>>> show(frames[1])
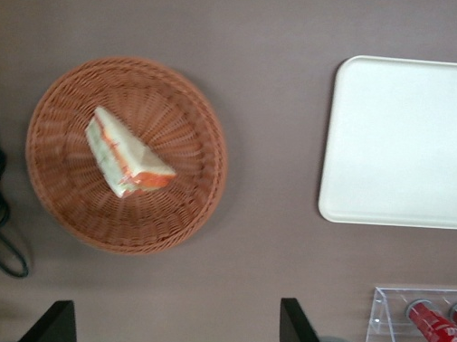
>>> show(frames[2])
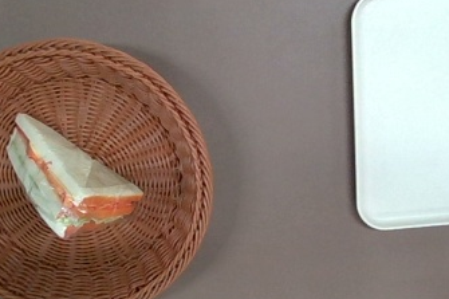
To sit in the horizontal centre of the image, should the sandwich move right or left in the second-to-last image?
Right

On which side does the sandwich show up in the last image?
Left

